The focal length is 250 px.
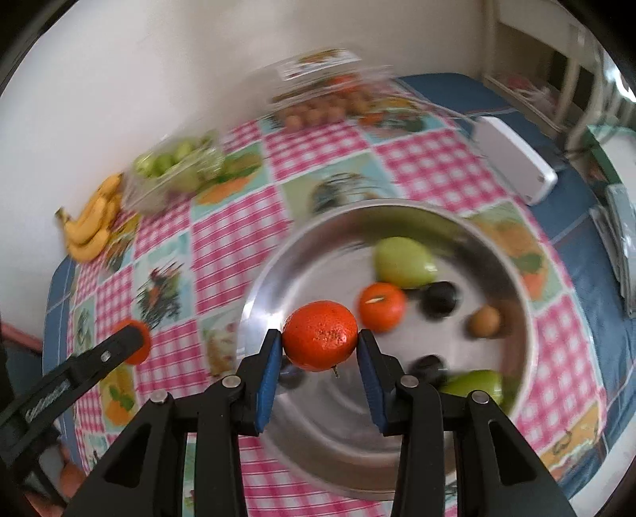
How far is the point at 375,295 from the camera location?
0.167 m

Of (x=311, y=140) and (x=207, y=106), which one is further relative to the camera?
(x=207, y=106)

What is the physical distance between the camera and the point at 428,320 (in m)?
0.179

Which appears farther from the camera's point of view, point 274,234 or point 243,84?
point 243,84

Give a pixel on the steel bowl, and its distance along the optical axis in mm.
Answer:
(513, 358), 131 mm

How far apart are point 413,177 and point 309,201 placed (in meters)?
0.115

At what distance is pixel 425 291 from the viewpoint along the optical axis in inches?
6.69

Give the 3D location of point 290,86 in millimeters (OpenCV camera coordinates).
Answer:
(-32, -229, 234)

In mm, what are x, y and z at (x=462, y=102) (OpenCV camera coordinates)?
(240, -282, 274)

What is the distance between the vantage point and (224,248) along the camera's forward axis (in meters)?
0.253

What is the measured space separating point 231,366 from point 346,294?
122 millimetres

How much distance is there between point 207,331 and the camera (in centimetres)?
22.1

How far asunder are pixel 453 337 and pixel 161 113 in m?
0.513

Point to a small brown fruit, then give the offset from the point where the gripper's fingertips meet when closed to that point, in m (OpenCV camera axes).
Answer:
(483,321), offset (0.123, 0.000, 0.020)

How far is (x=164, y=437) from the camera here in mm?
48

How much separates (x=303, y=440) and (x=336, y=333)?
11.2cm

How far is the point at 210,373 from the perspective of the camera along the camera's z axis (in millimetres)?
204

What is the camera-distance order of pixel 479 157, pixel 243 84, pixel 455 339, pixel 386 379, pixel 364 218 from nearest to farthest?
pixel 386 379
pixel 455 339
pixel 364 218
pixel 479 157
pixel 243 84

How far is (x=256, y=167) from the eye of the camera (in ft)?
0.955
